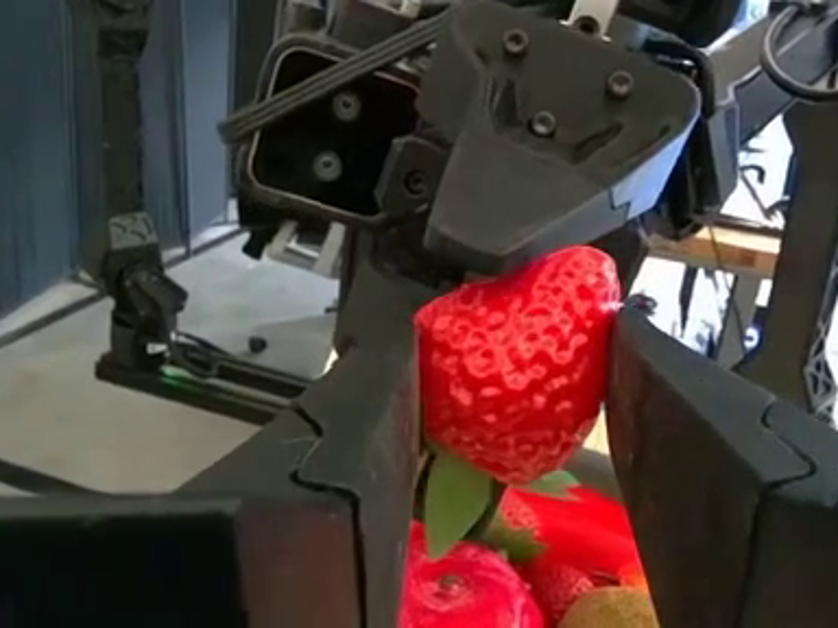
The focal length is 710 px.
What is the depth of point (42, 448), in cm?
192.5
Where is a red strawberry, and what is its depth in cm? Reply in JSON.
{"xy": [511, 332], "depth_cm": 9.9}
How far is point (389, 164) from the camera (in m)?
0.195
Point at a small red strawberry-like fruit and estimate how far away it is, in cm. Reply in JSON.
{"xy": [463, 587], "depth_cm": 24.6}
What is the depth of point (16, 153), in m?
2.417
